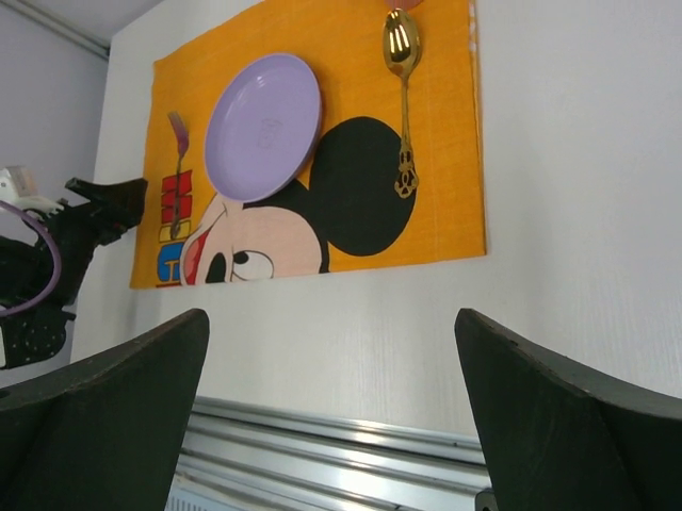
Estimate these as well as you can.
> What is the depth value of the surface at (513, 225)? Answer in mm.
About 364 mm from the camera.
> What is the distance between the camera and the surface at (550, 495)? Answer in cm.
That's 8.5 cm.
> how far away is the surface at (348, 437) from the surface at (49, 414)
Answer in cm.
It's about 38.9 cm.
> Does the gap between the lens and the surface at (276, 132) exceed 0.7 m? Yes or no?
no
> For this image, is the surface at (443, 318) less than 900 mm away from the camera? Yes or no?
yes
